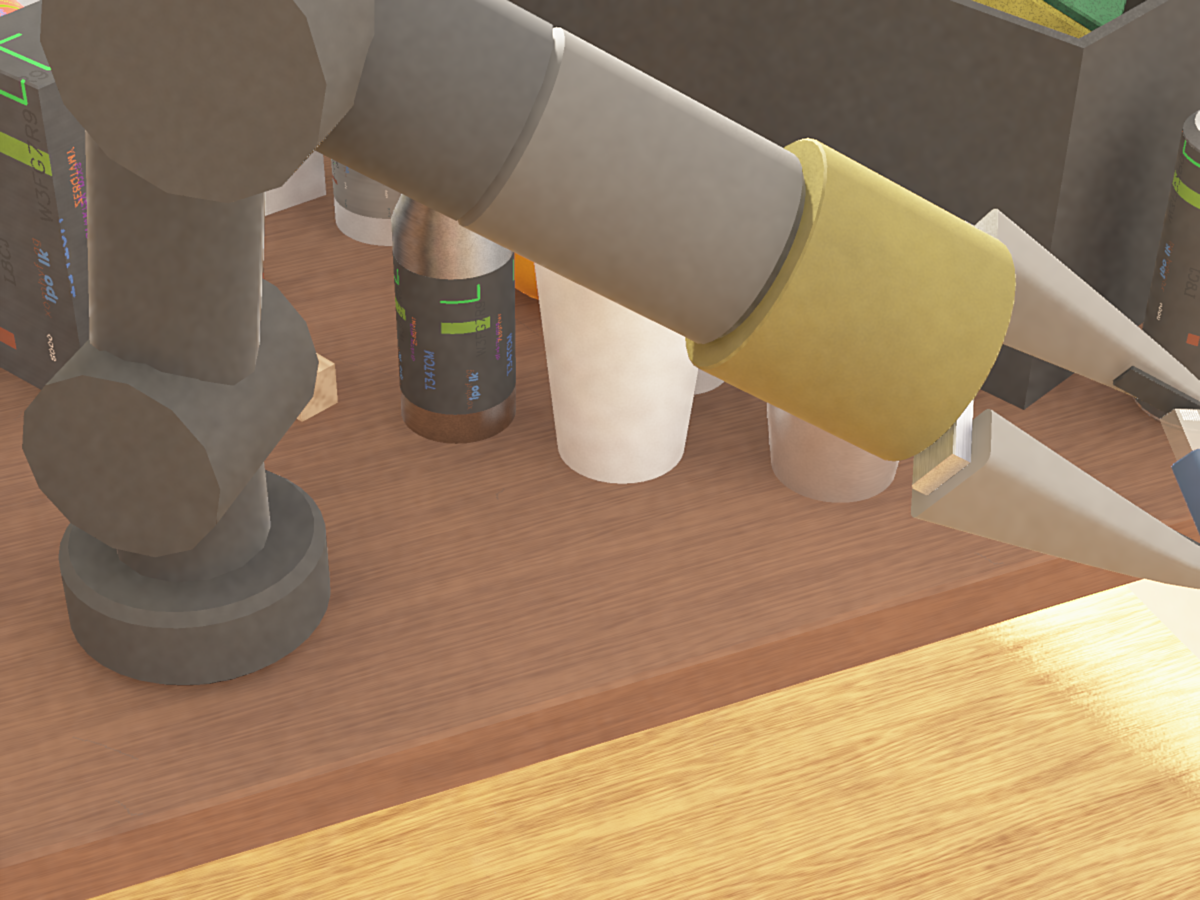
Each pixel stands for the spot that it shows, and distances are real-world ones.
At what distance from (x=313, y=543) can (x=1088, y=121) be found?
34.8 cm

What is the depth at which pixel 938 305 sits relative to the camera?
1.781 feet

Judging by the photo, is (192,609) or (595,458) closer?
(192,609)

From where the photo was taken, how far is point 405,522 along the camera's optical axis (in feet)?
2.697

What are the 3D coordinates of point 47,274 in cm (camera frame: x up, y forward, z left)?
(7.2, 84.3, 22.6)

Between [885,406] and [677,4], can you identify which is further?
[677,4]

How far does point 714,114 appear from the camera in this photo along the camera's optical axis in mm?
542

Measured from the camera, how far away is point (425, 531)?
818mm

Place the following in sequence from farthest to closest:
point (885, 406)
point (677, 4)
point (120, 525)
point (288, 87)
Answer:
point (677, 4) → point (120, 525) → point (885, 406) → point (288, 87)

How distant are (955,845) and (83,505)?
3.280ft

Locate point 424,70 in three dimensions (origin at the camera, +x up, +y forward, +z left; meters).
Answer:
(0.092, 0.501, 0.043)

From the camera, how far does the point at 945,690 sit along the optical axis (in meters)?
1.697

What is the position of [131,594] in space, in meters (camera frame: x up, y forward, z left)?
(-0.051, 0.731, 0.166)

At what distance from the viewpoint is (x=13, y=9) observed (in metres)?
0.957

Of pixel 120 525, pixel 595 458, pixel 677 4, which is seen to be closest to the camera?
pixel 120 525

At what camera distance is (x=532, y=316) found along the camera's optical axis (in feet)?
3.103

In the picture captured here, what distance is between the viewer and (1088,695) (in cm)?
169.5

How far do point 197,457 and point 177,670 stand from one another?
0.313 feet

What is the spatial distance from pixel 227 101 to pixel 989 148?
0.435 metres

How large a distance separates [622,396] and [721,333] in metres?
0.267

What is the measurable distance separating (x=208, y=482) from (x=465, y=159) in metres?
0.215

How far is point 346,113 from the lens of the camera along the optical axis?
0.504 metres

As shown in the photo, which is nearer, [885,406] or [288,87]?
[288,87]
